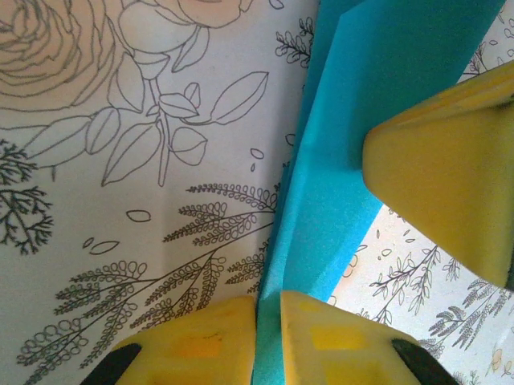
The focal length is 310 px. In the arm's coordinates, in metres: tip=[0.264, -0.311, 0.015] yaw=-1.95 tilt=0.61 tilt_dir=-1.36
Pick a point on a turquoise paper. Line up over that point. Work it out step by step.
Turquoise paper: pixel (398, 51)
Where the gripper would land: (265, 307)
Gap right in the picture ≈ 0.043 m
Gap up in the picture ≈ 0.078 m
Picture right, in the arm's axes = (cos(yaw), sin(yaw)) = (cos(-1.95), sin(-1.95)) = (-0.370, -0.929)
Picture up, in the arm's axes = (-sin(yaw), cos(yaw)) = (0.929, -0.370)
Move = gap right × picture right + gap up × picture up = 0.043 × (-0.370, -0.929) + 0.078 × (0.929, -0.370) = (0.057, -0.069) m
Goal = tip + move = (0.264, -0.311) + (0.057, -0.069) = (0.321, -0.380) m
Distance to move = √(0.057² + (-0.069)²) = 0.089 m
Lined up already (within 0.02 m)? 0.089 ≥ 0.02, so no
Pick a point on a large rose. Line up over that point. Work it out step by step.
Large rose: pixel (59, 52)
Where the gripper would land: (265, 307)
Gap right in the picture ≈ -0.047 m
Gap up in the picture ≈ 0.067 m
Picture right, in the arm's axes = (cos(yaw), sin(yaw)) = (cos(-1.95), sin(-1.95)) = (-0.370, -0.929)
Picture up, in the arm's axes = (-sin(yaw), cos(yaw)) = (0.929, -0.370)
Move = gap right × picture right + gap up × picture up = -0.047 × (-0.370, -0.929) + 0.067 × (0.929, -0.370) = (0.080, 0.019) m
Goal = tip + move = (0.264, -0.311) + (0.080, 0.019) = (0.344, -0.292) m
Distance to move = √(0.080² + 0.019²) = 0.082 m
Lined up already (within 0.02 m)? 0.082 ≥ 0.02, so no
